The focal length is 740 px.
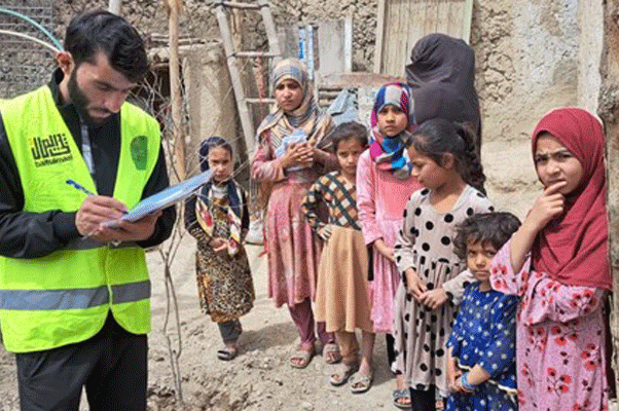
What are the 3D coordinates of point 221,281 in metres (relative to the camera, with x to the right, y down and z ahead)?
(-0.48, 0.41, 4.06)

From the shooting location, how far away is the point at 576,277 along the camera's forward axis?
2082mm

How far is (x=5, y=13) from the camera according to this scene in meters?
8.12

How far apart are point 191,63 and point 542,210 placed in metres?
6.23

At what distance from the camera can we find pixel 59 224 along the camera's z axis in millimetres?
1912

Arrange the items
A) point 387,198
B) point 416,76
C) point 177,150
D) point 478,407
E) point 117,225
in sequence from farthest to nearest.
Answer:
1. point 177,150
2. point 416,76
3. point 387,198
4. point 478,407
5. point 117,225

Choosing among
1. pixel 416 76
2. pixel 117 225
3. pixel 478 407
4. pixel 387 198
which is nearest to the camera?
pixel 117 225

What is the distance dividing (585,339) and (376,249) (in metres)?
1.33

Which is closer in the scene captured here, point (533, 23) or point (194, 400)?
point (194, 400)

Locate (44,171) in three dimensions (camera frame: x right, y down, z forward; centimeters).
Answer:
(-70, -9, 196)

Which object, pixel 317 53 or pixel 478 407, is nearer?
pixel 478 407

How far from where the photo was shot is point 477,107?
149 inches

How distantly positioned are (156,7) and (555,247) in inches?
274

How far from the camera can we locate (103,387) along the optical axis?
7.14ft

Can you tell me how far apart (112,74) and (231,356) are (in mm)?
2558

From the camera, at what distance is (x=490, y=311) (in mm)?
2500

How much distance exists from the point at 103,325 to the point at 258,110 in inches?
243

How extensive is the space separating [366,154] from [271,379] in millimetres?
1296

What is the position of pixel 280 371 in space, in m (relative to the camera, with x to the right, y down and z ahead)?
(-0.15, 0.88, 3.92)

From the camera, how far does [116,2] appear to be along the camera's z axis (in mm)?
6160

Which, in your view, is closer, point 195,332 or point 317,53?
point 195,332

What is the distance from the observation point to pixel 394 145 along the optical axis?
3.27 m

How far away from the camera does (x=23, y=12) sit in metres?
8.20
